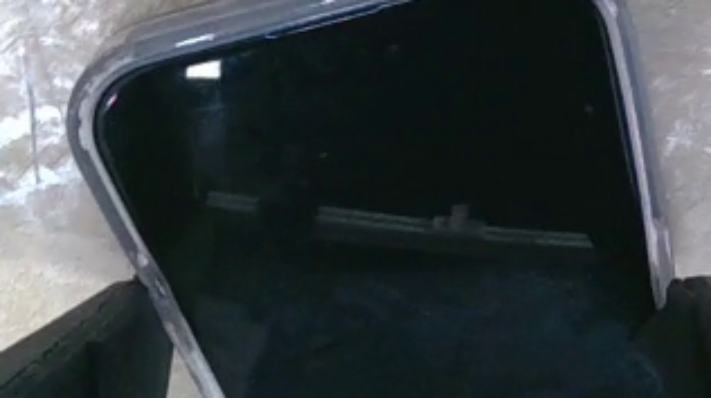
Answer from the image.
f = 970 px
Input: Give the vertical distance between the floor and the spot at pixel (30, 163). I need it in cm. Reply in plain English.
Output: It's 0.0 cm up.
